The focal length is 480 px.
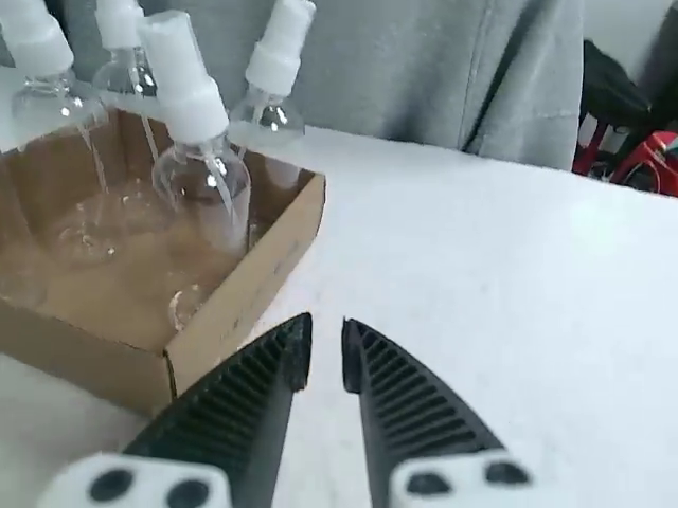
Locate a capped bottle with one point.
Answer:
[201,169]

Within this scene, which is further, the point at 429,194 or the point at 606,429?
the point at 429,194

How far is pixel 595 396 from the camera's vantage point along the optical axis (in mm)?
256

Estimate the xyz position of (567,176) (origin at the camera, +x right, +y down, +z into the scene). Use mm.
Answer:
(198, -71, 436)

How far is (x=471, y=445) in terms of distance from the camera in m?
0.086

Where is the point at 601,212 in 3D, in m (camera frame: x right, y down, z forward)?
(0.209, -0.035, 0.399)

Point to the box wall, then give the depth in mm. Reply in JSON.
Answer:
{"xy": [254, 284], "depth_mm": 233}

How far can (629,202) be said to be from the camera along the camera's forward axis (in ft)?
1.380

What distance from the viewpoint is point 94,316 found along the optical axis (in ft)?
0.772

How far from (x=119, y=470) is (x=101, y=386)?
0.496 feet

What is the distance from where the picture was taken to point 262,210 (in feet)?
1.017

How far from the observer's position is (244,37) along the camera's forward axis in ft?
1.303

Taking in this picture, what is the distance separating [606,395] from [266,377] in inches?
8.78

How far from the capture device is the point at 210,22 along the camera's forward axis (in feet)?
1.277

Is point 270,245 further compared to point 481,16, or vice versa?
point 481,16

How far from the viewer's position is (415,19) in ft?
1.217

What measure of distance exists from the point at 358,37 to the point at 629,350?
0.296 m

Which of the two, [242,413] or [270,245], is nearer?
[242,413]

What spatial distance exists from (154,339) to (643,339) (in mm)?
283
